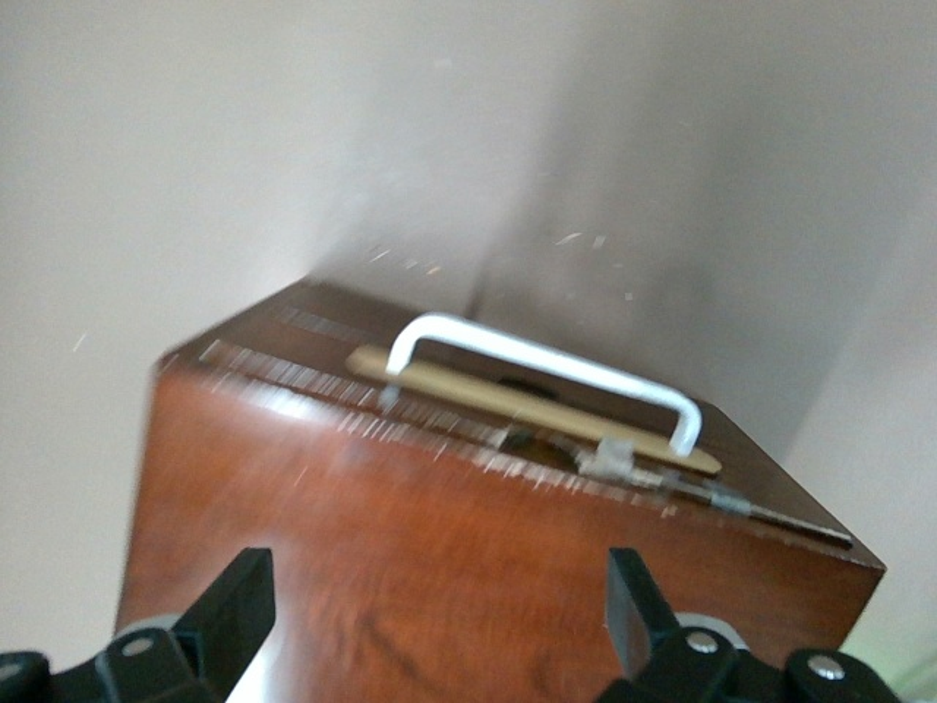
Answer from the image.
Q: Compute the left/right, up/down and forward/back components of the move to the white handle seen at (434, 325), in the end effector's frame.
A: 9 mm left / 67 mm up / 124 mm forward
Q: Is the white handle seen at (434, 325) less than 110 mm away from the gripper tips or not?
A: no
